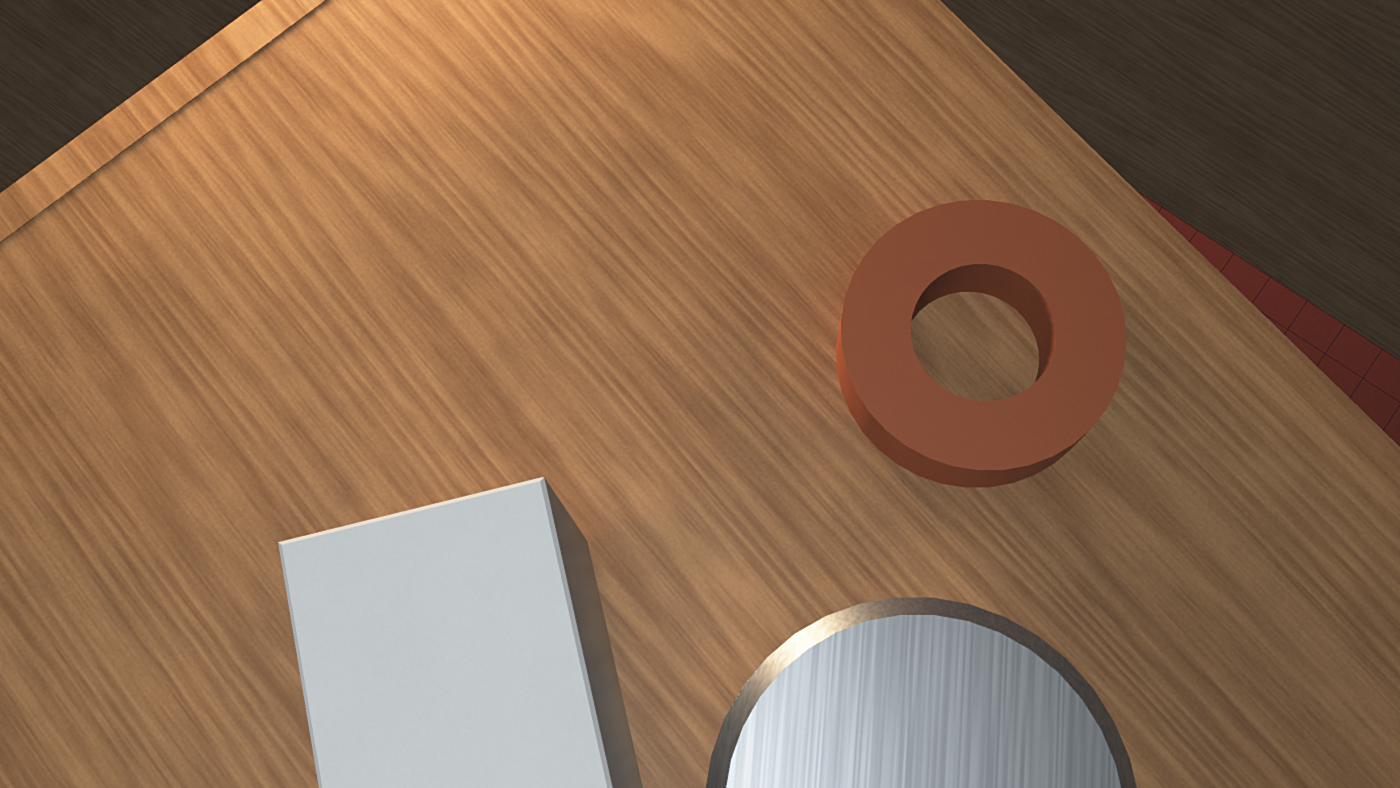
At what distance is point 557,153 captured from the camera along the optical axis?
1.156ft

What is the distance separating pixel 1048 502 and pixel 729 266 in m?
0.09

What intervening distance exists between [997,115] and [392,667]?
200 mm

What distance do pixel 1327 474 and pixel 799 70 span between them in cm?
15.7

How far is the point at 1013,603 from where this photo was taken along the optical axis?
320mm

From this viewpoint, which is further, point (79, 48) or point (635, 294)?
point (79, 48)

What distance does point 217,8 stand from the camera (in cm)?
174.3

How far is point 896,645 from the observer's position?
0.931 ft

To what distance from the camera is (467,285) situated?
0.34 meters

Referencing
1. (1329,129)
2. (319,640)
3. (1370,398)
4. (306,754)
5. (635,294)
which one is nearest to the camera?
(319,640)

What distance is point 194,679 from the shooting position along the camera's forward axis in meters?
0.32

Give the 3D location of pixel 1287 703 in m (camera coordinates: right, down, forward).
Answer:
(0.128, 0.068, 0.312)

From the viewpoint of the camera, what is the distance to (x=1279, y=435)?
328 mm

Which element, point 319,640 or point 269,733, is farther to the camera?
point 269,733

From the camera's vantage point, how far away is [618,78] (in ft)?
1.17

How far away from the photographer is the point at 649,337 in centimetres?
33.9

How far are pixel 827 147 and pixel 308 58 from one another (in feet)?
0.44

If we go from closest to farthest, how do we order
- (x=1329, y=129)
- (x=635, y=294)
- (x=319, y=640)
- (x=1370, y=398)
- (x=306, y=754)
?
1. (x=319, y=640)
2. (x=306, y=754)
3. (x=635, y=294)
4. (x=1370, y=398)
5. (x=1329, y=129)

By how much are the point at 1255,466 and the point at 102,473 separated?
0.27 m

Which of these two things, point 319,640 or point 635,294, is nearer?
point 319,640

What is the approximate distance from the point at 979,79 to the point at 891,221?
0.144ft

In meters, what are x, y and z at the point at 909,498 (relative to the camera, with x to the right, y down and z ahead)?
(0.048, 0.024, 0.327)

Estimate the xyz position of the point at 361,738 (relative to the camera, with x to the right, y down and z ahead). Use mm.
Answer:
(-58, 59, 246)
